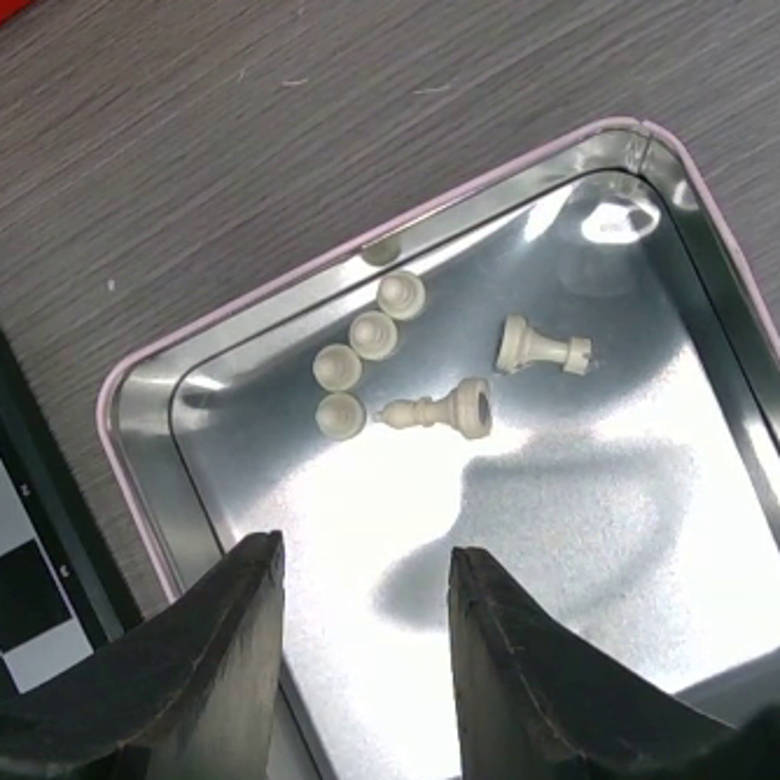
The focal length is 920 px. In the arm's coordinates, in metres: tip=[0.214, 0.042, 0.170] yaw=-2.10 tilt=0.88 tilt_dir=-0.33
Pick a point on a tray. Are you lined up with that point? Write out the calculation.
Tray: at (659, 491)
Where the gripper would land if it went straight down: (480, 502)
Gap right in the picture ≈ 0.057 m
Gap up in the picture ≈ 0.004 m
Picture right, in the arm's axes = (cos(yaw), sin(yaw)) = (cos(-2.10), sin(-2.10)) = (-0.505, -0.863)
Picture up, in the arm's axes = (-sin(yaw), cos(yaw)) = (0.863, -0.505)
Move = gap right * picture right + gap up * picture up = 0.057 * (-0.505, -0.863) + 0.004 * (0.863, -0.505) = (-0.025, -0.051) m
Goal = tip + move = (0.214, 0.042) + (-0.025, -0.051) = (0.189, -0.009) m
Length of the move = sqrt((-0.025)^2 + (-0.051)^2) = 0.057 m
Lined up (within 0.02 m)? 0.057 >= 0.02, so no
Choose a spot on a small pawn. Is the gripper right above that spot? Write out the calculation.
Small pawn: at (461, 409)
Where the gripper would land if it went straight down: (480, 502)
Gap right in the picture ≈ -0.005 m
Gap up in the picture ≈ 0.030 m
Picture right, in the arm's axes = (cos(yaw), sin(yaw)) = (cos(-2.10), sin(-2.10)) = (-0.505, -0.863)
Picture up, in the arm's axes = (-sin(yaw), cos(yaw)) = (0.863, -0.505)
Move = gap right * picture right + gap up * picture up = -0.005 * (-0.505, -0.863) + 0.030 * (0.863, -0.505) = (0.028, -0.011) m
Goal = tip + move = (0.214, 0.042) + (0.028, -0.011) = (0.242, 0.031) m
Length of the move = sqrt(0.028^2 + (-0.011)^2) = 0.030 m
Lined up (within 0.02 m)? 0.030 >= 0.02, so no
